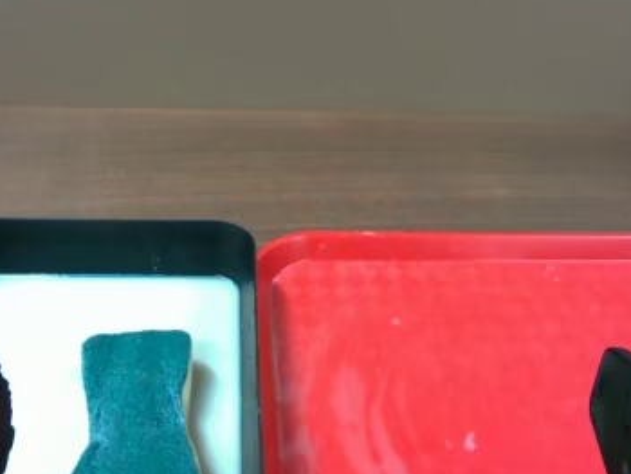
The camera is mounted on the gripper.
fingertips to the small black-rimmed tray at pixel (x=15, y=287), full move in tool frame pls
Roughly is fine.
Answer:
left by 17 cm; down by 14 cm; forward by 22 cm
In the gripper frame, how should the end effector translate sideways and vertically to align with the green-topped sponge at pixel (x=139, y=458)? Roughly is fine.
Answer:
left by 7 cm; down by 14 cm
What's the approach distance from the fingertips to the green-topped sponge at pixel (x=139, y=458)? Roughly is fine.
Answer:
9 cm
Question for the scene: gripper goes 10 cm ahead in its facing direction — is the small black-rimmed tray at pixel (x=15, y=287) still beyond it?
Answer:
yes
